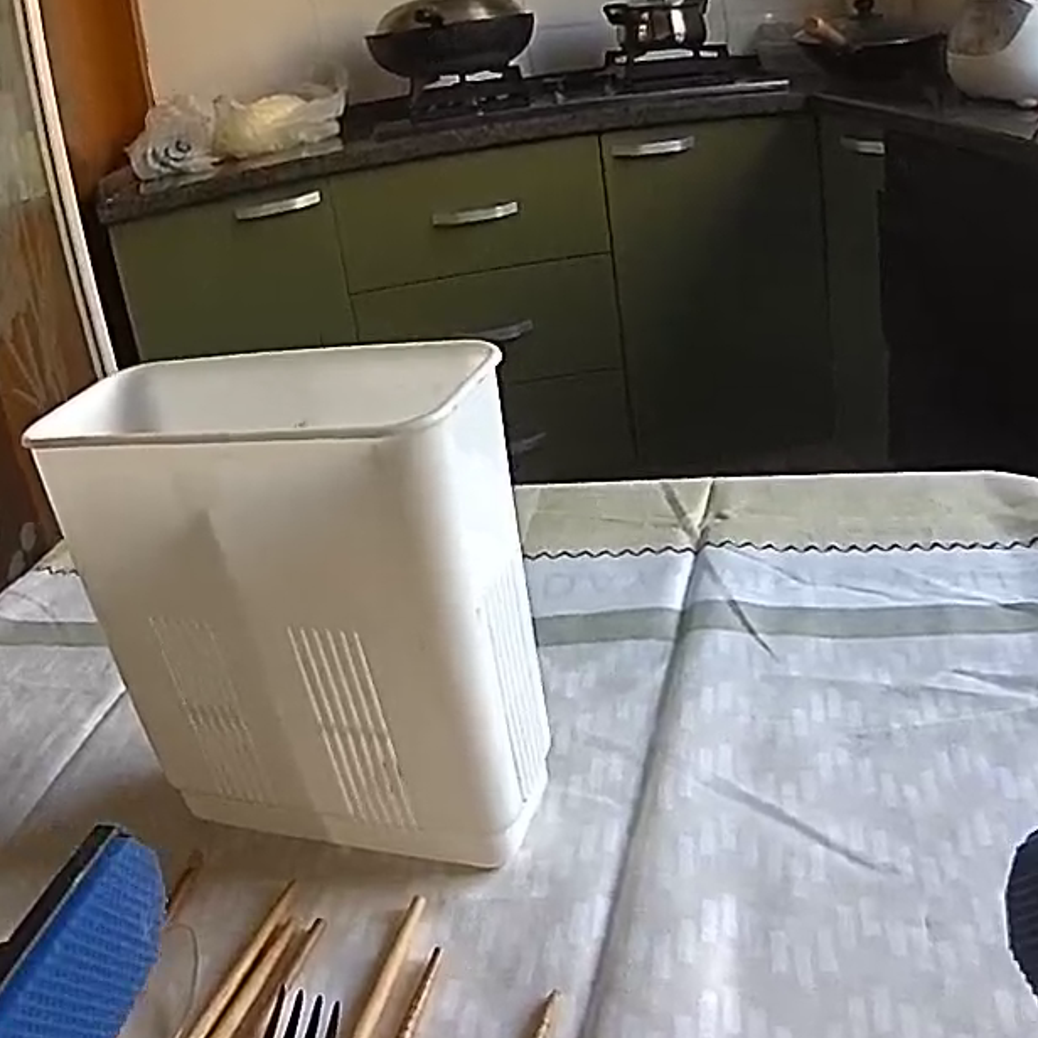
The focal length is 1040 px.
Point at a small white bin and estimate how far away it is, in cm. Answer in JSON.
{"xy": [294, 535], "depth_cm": 27.1}
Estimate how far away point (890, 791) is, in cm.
33.8
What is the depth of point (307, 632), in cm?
29.1
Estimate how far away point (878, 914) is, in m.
0.29
